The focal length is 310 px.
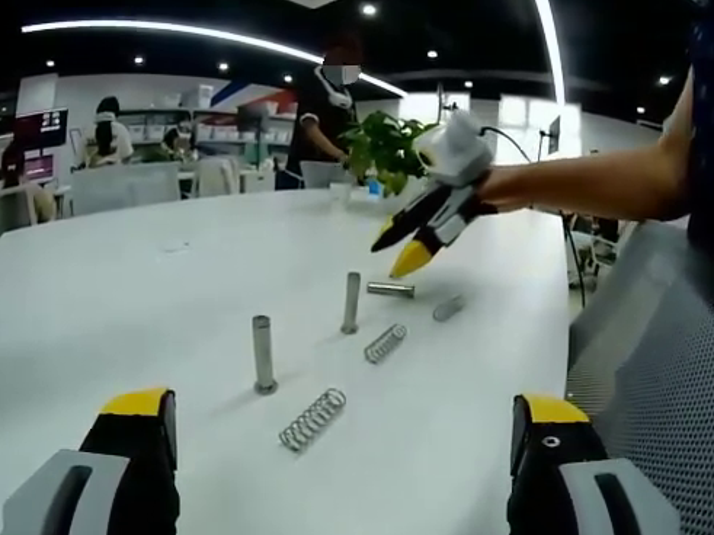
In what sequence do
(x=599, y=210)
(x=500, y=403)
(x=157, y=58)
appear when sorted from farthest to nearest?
(x=157, y=58) → (x=599, y=210) → (x=500, y=403)

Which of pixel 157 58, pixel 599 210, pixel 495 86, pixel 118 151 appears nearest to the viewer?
pixel 599 210

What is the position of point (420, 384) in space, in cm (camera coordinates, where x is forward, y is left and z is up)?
(22.6, -5.0, -9.2)

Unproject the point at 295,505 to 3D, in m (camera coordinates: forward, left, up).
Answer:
(0.122, 0.031, -0.123)

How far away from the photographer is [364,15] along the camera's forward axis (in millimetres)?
2841

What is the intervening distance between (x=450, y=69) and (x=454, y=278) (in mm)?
4869

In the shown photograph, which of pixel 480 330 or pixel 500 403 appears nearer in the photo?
pixel 500 403

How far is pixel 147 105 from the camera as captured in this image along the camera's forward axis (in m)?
3.258

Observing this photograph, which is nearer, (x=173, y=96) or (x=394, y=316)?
(x=394, y=316)

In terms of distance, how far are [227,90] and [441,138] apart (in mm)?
5153

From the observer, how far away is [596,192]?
0.272 m

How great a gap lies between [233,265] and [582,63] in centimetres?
465.8

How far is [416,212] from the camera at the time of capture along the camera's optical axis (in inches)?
15.44

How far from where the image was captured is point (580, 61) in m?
2.521

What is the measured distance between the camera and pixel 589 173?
10.73 inches

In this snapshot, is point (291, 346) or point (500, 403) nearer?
point (500, 403)

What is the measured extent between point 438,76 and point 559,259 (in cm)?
484.4

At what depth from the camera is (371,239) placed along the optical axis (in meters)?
0.640

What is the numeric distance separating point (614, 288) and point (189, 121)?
16.438 ft

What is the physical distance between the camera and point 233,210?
852mm

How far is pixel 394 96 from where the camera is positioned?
17.079ft

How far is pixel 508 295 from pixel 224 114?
4884mm

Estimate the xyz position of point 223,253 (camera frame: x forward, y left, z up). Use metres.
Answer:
(0.478, 0.223, 0.021)
